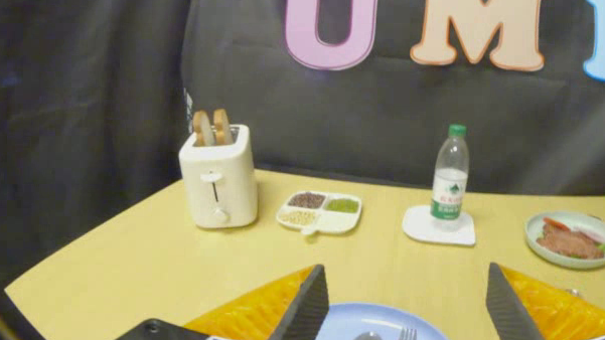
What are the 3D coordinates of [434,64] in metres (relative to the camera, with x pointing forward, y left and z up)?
(0.705, -0.304, 0.291)

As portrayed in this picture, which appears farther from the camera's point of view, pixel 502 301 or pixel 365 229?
pixel 365 229

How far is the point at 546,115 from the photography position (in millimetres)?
639

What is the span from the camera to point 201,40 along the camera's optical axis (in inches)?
36.56

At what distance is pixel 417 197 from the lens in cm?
71.8

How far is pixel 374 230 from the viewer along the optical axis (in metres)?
0.59

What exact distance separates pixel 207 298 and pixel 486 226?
1.728ft

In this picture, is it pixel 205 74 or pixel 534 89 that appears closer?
pixel 534 89

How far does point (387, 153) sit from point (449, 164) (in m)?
0.32

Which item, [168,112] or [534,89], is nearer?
[534,89]

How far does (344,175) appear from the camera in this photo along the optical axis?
35.57 inches

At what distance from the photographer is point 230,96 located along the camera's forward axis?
0.95 m

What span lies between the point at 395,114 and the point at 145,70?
0.78 metres

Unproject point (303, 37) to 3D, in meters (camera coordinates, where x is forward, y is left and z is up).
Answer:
(0.806, 0.017, 0.390)

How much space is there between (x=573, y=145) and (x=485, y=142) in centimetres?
24.6

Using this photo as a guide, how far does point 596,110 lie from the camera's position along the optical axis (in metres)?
0.57

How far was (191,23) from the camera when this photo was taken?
0.93 m
